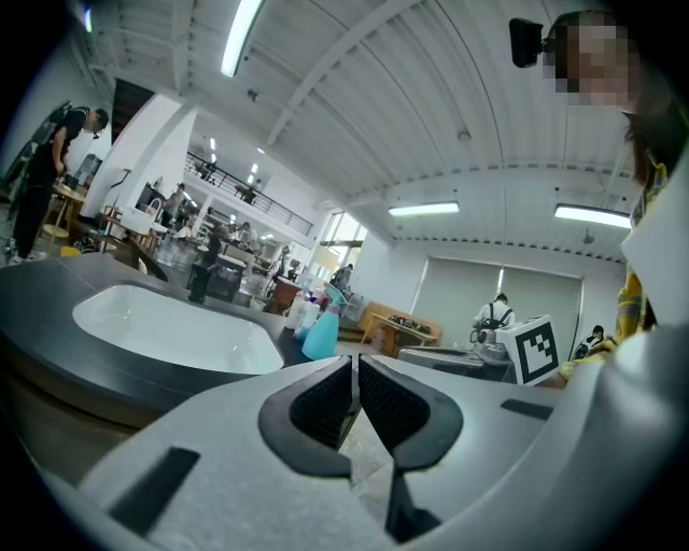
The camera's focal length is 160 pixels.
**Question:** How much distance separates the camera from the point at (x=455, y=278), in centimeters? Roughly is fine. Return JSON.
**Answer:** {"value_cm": 328}

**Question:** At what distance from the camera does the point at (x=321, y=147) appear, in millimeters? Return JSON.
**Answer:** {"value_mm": 2172}

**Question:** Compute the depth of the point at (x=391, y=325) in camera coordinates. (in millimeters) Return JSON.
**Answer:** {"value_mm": 3200}

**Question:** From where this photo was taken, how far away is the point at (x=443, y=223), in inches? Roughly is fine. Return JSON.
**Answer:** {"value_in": 117}

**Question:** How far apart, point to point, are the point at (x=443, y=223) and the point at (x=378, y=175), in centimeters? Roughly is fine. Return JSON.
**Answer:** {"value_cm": 163}

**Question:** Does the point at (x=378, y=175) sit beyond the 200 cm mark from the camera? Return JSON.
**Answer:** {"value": true}

